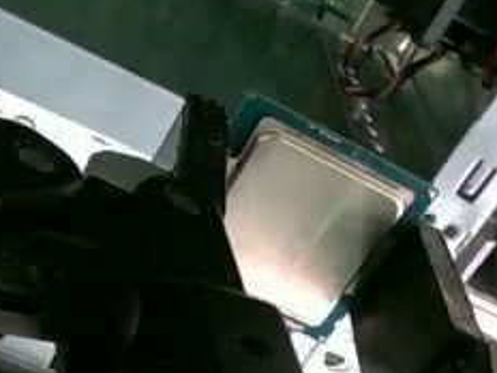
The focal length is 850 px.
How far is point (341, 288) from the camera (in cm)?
15.9
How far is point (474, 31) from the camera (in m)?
0.208
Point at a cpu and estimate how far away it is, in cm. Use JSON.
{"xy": [294, 213], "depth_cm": 15.0}
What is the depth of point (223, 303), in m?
0.095
